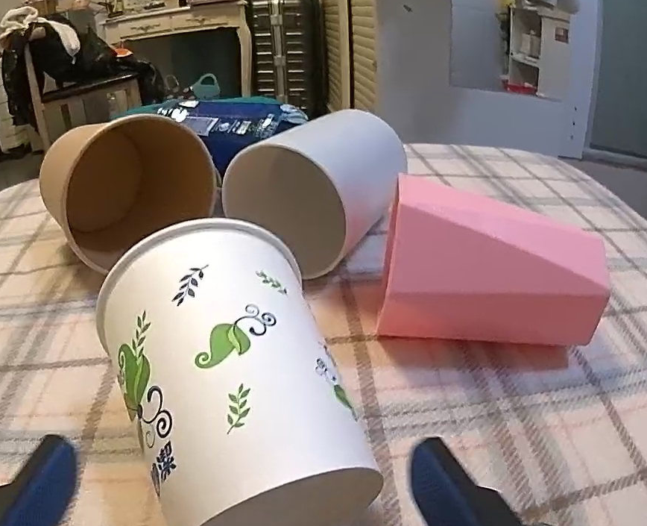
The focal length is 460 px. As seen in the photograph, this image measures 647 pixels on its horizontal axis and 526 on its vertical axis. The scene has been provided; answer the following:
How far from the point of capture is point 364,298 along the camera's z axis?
0.725 ft

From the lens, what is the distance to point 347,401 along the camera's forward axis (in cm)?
10.9

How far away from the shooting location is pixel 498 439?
149mm

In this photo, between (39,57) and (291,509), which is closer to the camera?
(291,509)

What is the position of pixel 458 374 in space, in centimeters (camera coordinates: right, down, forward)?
(5.6, 4.3, 17.8)

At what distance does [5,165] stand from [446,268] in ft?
9.316

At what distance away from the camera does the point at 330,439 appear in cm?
9.2

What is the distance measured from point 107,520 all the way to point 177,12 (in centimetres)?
239.2

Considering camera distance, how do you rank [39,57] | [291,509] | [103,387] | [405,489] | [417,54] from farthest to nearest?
[39,57], [417,54], [103,387], [405,489], [291,509]

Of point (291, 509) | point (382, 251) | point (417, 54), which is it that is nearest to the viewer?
point (291, 509)

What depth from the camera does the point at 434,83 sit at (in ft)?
3.877

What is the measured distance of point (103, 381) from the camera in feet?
0.549

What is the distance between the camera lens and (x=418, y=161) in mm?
394

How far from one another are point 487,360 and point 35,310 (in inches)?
8.82

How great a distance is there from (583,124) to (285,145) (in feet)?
4.930

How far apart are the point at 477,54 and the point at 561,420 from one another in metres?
3.259

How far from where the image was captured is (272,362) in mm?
102

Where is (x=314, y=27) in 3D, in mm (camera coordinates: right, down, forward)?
(2, -1205, 2131)

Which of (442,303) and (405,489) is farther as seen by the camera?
(442,303)

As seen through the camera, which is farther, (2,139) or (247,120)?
(2,139)

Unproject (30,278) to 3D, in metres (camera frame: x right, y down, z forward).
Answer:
(-0.173, 0.006, 0.234)

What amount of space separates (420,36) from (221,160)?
3.445 ft

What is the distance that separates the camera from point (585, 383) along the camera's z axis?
0.173 meters
